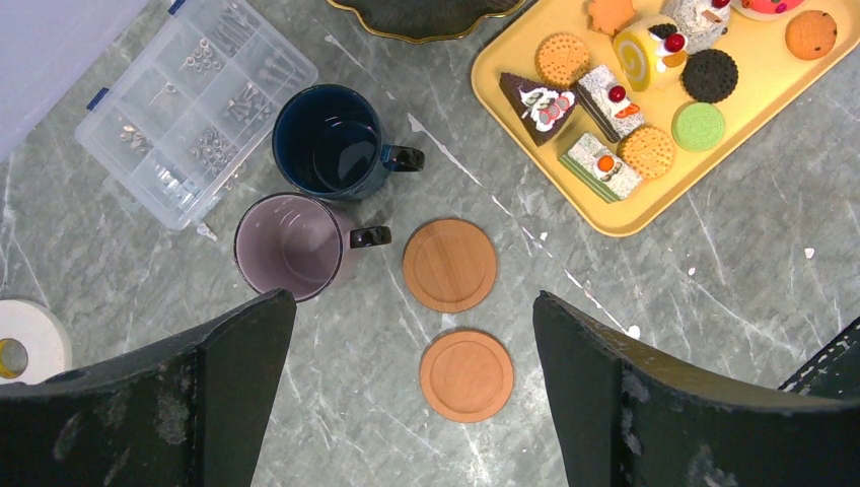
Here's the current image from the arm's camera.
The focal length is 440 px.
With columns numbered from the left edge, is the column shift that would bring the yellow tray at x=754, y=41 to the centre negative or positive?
Negative.
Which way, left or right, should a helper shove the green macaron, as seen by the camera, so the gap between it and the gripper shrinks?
Left.
